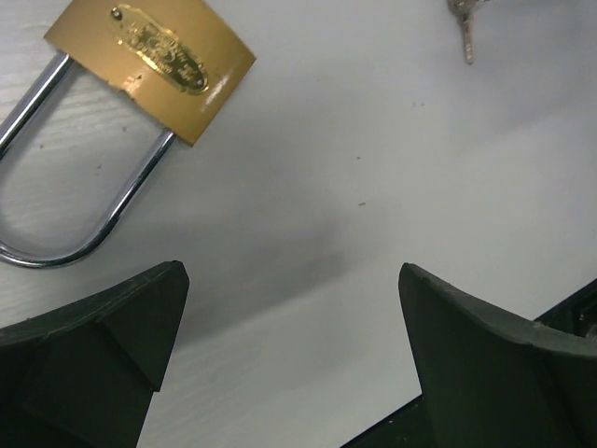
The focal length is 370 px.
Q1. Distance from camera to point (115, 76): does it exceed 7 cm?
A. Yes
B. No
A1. A

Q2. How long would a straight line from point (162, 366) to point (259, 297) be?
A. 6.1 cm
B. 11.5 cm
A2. A

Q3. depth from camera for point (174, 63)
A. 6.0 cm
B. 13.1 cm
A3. B

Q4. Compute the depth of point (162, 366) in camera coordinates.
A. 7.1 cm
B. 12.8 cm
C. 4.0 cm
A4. B

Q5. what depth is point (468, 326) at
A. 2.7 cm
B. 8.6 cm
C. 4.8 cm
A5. B

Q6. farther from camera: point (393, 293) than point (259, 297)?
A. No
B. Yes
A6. B

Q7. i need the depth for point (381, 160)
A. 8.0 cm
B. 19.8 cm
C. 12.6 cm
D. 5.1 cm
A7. B

